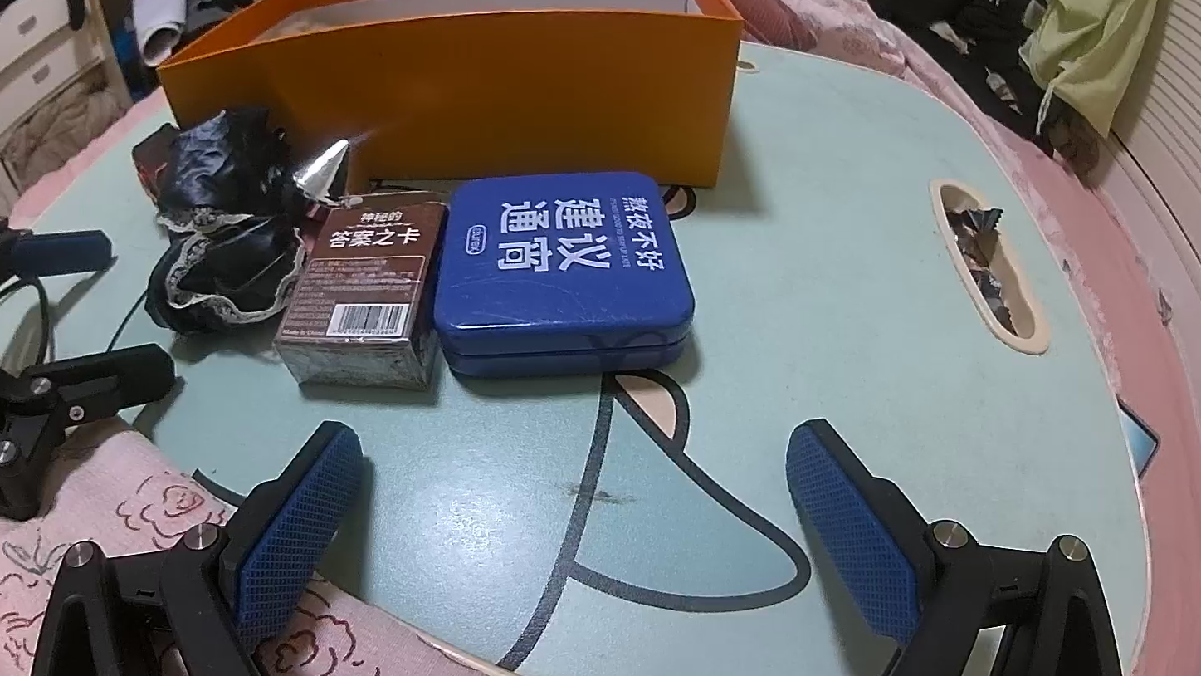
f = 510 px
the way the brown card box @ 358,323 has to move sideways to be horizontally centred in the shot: right.
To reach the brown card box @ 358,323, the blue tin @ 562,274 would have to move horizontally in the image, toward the left.
